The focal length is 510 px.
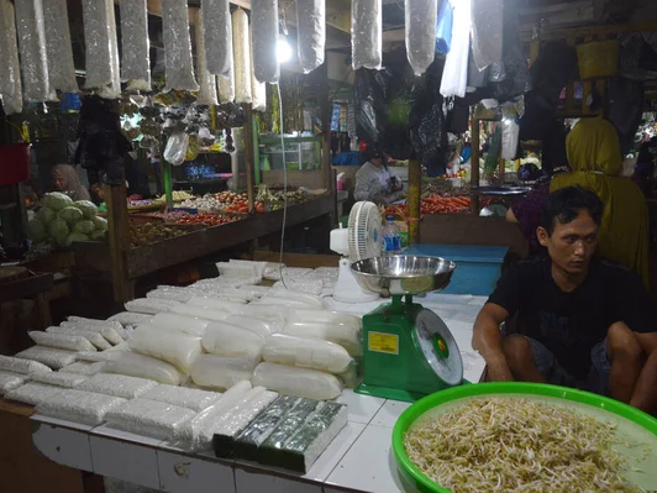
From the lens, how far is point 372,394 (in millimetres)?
2089

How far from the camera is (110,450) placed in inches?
75.8

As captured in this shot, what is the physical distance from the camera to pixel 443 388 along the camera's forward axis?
6.34 feet

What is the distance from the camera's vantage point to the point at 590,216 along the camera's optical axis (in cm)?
250

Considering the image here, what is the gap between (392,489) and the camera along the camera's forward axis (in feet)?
5.00

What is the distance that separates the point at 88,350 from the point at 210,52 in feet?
5.38

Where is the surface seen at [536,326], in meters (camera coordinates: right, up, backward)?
(1.16, -0.45, -2.81)

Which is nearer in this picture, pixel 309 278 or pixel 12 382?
pixel 12 382

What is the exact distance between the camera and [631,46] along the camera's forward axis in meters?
4.43

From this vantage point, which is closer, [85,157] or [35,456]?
[35,456]

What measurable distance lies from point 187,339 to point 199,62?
1846 mm

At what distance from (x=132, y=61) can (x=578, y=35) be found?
3.94m

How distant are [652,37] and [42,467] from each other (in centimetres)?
819

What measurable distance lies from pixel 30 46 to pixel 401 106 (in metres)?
2.58

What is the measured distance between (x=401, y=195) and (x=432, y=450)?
7.20 m

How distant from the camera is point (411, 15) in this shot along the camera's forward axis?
2.14 m

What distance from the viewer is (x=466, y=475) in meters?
1.42

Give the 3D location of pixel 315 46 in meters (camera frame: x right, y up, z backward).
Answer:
(-0.06, 0.91, -2.30)

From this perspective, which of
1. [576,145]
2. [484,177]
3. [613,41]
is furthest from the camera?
[484,177]

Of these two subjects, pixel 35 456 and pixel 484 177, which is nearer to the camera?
pixel 35 456

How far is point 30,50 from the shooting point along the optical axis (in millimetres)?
2601

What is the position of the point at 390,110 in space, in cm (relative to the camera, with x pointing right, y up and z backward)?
(51, 111, -412)

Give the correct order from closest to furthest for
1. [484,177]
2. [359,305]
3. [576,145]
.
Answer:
[359,305] < [576,145] < [484,177]
